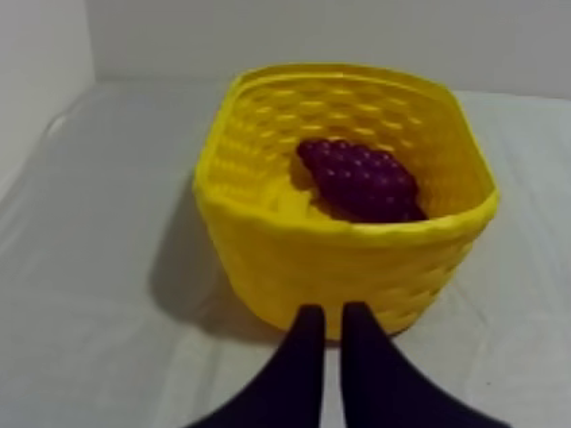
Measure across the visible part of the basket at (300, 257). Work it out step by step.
True size: about 17.2 cm
Opposite edges: (195, 171), (483, 229)
Size in pixels = sqrt((483 - 195)^2 + (229 - 171)^2) = 294 px
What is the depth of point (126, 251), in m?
0.415
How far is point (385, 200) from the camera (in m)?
0.429
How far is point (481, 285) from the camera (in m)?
0.385
